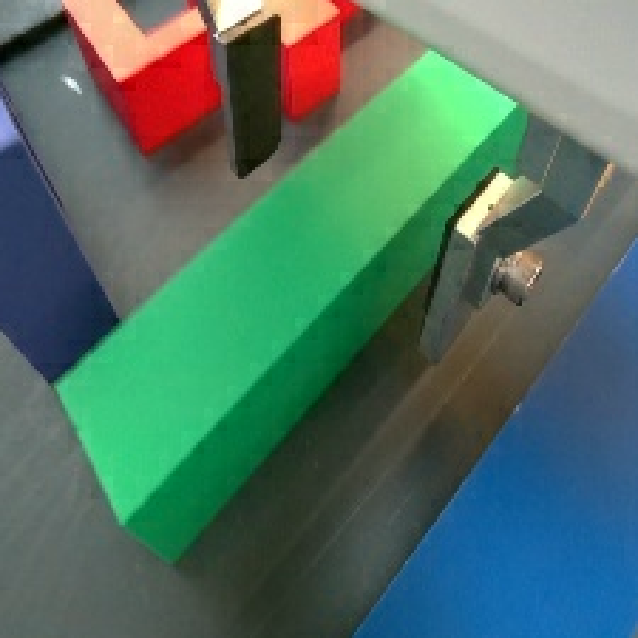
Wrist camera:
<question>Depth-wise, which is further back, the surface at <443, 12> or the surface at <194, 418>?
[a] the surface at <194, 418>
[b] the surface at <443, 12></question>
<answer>a</answer>
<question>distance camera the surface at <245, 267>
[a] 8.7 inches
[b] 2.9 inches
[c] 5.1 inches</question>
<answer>c</answer>
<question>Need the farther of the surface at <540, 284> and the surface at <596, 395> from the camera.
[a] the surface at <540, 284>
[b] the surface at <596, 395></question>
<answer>a</answer>
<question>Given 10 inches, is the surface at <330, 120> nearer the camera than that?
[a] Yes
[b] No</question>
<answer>a</answer>
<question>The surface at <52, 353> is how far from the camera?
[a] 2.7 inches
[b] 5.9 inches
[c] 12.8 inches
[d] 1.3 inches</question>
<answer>b</answer>
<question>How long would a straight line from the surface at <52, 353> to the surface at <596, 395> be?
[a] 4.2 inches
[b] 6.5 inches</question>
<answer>b</answer>
